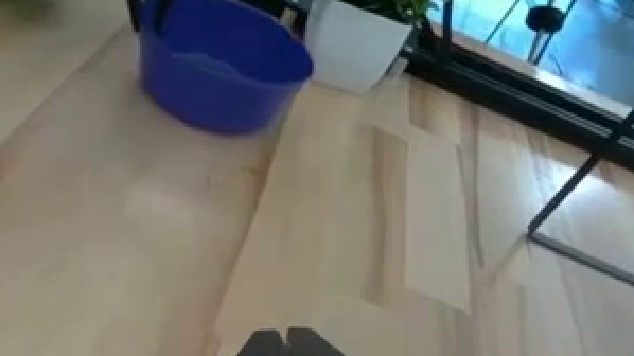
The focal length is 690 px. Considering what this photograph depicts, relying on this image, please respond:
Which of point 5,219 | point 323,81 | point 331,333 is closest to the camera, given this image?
point 5,219

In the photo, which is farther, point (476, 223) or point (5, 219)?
point (476, 223)

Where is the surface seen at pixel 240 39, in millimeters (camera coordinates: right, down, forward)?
(-57, -99, 506)

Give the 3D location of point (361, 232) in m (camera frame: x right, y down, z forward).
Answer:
(0.025, 0.033, 0.415)

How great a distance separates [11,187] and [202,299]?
0.109 meters

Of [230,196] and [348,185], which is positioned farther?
[348,185]

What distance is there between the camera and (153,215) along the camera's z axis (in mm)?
349

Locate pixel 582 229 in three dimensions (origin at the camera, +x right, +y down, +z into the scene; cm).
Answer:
(19.2, 4.0, 53.5)

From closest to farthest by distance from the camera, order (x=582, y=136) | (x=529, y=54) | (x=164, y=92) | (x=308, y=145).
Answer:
(x=164, y=92) < (x=308, y=145) < (x=582, y=136) < (x=529, y=54)

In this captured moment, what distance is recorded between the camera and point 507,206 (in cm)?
51.7

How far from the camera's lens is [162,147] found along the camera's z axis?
400mm

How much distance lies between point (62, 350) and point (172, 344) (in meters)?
0.048

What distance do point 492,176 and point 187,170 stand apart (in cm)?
25.7

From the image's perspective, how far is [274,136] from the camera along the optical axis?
1.521 ft

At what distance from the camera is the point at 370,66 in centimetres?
54.6

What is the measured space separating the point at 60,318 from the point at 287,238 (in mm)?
143

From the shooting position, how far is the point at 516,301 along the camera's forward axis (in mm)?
423

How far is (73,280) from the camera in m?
0.290

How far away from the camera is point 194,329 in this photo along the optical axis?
0.297 metres

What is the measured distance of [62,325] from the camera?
26.8cm

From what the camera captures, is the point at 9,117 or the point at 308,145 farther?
the point at 308,145

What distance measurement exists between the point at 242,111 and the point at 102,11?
0.525 feet

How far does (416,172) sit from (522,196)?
0.308 feet
